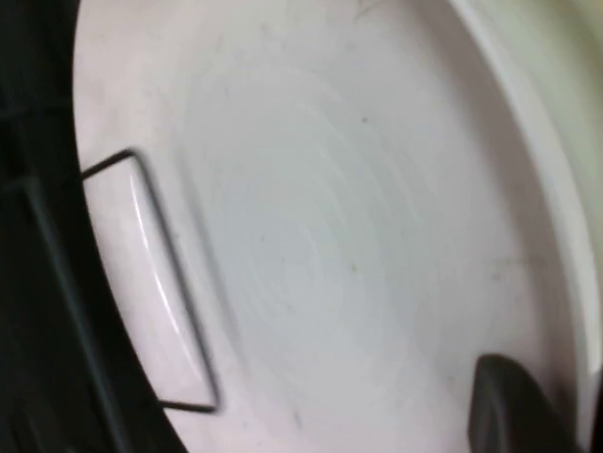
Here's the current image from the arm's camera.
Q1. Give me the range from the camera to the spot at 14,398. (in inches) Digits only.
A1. 9.6

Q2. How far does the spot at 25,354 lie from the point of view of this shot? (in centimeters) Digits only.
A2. 24.8

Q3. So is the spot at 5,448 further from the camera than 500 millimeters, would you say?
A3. Nope

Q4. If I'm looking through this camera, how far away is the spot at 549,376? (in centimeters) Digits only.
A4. 11.9

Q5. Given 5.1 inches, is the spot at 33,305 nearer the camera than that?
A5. Nope

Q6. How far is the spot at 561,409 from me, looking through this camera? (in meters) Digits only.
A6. 0.107

